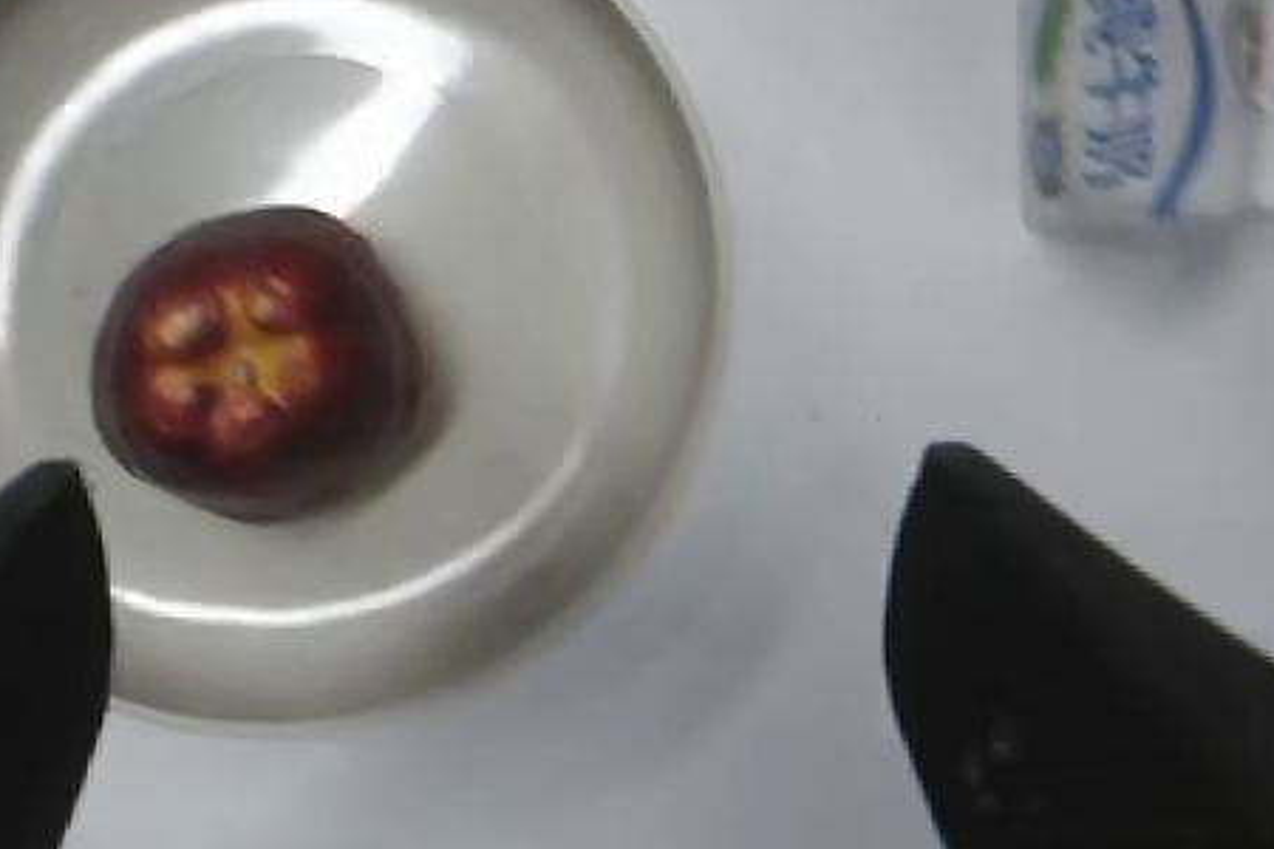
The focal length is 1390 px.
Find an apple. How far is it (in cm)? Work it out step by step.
Location: (253, 357)
Endpoints: (104, 434), (401, 307)
Apparent size = sqrt((401 - 104)^2 + (434 - 307)^2) = 323 px
True size: about 6.7 cm
Depth = focal length * true size / apparent size = 1390 * 6.7 / 323 = 28.8 cm
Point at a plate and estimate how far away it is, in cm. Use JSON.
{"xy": [590, 74], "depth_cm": 32.7}
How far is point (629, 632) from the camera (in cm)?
33.4
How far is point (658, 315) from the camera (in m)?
0.33
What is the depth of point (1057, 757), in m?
0.10
